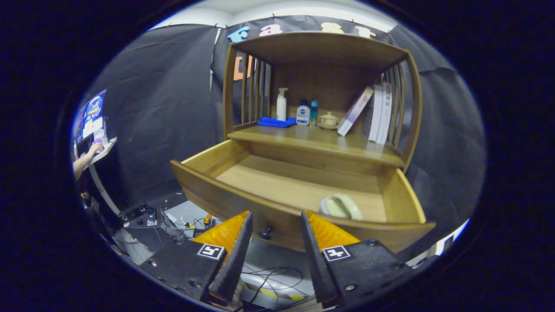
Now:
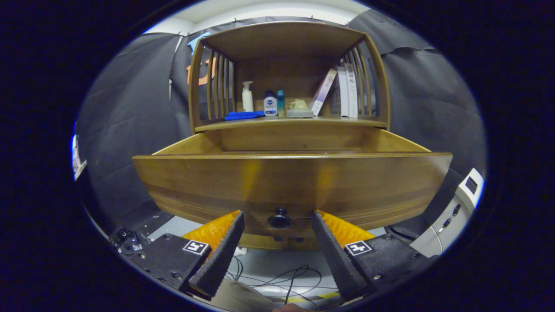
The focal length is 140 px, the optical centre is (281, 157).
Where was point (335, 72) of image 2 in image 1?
[372, 91]
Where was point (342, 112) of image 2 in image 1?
[370, 137]
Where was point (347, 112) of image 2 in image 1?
[375, 137]
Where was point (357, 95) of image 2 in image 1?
[390, 119]
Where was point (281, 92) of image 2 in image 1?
[315, 103]
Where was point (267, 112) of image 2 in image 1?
[299, 120]
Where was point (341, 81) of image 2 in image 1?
[376, 102]
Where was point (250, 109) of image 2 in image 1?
[283, 116]
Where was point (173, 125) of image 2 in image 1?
[212, 113]
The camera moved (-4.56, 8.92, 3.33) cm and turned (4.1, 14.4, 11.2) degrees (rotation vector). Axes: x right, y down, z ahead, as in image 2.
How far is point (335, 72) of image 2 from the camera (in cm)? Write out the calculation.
In image 1: (372, 91)
Lens distortion: too large to triangulate
Depth ~ 40.8 cm
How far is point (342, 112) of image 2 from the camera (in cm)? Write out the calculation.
In image 1: (370, 137)
Lens distortion: too large to triangulate
Depth ~ 46.6 cm
